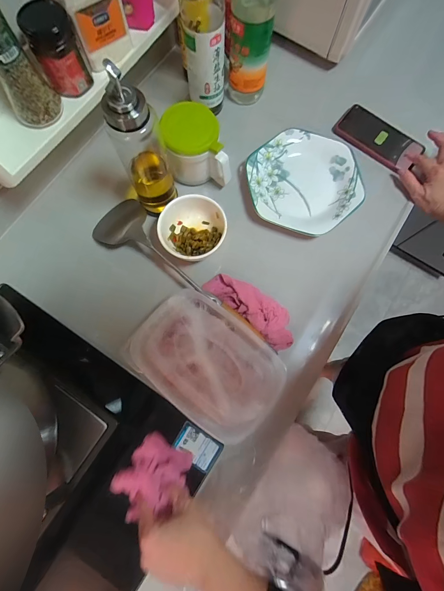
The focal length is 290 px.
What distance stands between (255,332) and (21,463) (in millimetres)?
352

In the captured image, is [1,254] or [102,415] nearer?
[102,415]

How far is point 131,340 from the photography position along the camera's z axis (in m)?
0.420

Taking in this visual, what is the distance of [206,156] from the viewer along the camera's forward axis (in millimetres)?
478

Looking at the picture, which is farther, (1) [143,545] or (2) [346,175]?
(2) [346,175]

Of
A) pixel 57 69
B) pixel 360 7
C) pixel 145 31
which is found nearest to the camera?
pixel 57 69

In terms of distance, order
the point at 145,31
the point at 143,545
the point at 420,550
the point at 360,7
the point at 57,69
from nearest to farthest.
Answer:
the point at 420,550
the point at 143,545
the point at 57,69
the point at 145,31
the point at 360,7

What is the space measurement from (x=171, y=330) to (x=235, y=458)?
0.724ft

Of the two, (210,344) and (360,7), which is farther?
(360,7)

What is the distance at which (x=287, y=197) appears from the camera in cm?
53.1

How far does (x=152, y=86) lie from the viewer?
59.8 centimetres

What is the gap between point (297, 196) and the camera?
0.529 metres

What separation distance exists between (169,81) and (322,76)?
33.3cm

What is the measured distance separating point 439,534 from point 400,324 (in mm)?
334

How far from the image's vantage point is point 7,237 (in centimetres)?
49.1

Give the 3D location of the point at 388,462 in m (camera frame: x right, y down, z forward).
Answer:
(0.191, 0.192, 0.330)

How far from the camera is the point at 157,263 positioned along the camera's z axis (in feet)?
1.651

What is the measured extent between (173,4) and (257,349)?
0.575 m

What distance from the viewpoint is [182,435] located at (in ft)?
1.421

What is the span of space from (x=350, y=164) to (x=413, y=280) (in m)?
1.151

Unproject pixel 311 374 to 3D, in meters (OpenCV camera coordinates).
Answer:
(0.143, 0.127, 0.462)

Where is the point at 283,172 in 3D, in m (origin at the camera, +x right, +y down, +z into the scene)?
(0.115, -0.234, 0.545)

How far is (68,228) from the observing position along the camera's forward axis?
1.783ft
